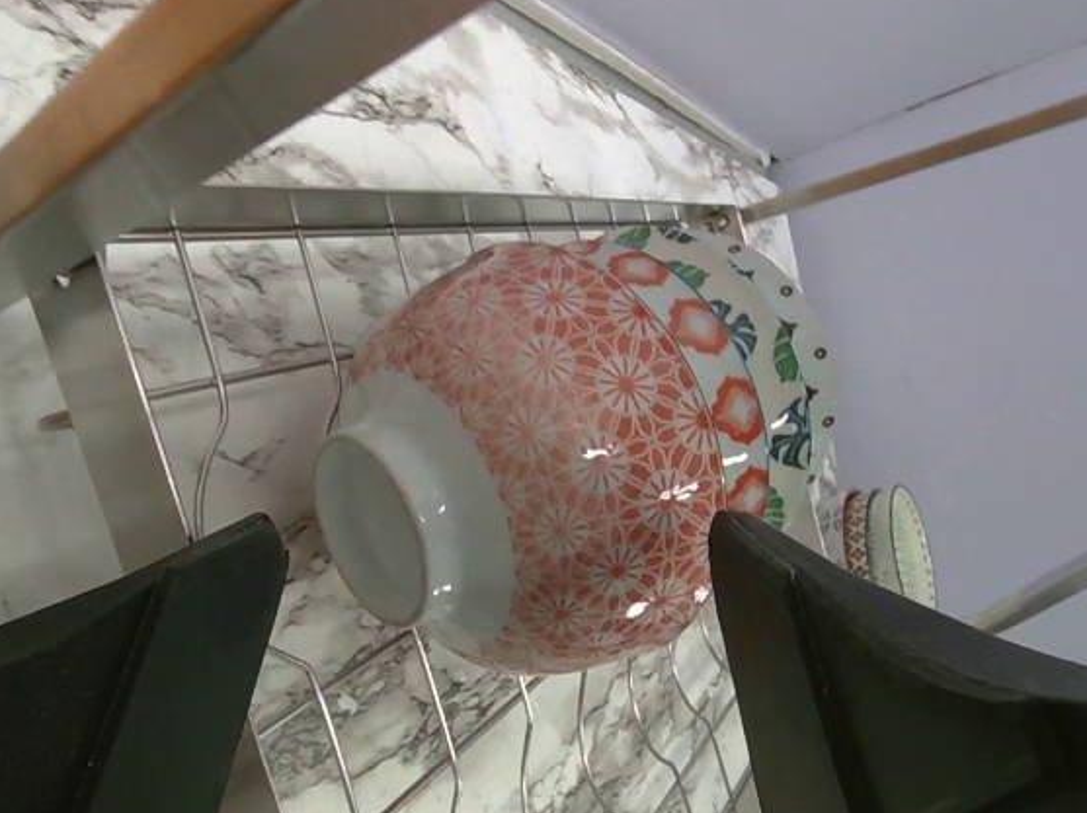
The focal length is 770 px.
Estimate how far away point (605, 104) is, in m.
0.49
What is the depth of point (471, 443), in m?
0.16
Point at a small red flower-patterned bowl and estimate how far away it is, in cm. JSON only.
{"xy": [531, 461], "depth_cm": 15.5}
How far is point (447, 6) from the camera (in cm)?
7.1
